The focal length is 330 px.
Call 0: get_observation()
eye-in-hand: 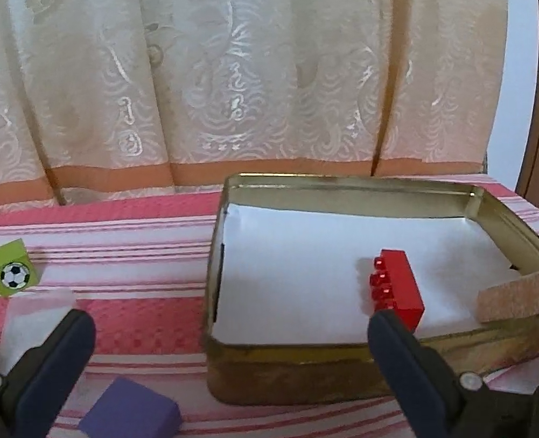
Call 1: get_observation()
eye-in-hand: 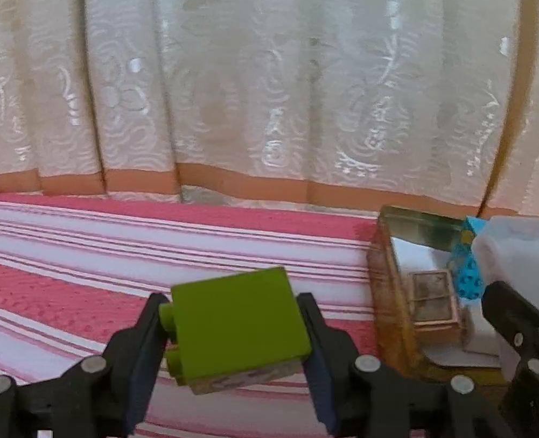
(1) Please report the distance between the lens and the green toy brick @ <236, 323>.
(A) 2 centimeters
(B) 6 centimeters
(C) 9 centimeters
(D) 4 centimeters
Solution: C
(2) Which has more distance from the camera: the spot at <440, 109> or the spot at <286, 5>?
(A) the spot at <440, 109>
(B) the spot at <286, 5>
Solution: A
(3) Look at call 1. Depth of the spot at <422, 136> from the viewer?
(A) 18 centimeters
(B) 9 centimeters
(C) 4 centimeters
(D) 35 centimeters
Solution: D
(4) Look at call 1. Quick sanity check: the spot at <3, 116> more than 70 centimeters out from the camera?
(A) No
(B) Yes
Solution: A
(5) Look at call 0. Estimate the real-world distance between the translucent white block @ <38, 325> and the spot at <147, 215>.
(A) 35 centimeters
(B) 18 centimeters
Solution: B
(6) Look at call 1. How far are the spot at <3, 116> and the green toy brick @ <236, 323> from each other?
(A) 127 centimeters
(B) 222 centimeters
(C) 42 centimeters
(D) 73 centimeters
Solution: C
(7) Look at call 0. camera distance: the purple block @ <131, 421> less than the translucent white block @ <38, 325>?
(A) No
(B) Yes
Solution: B
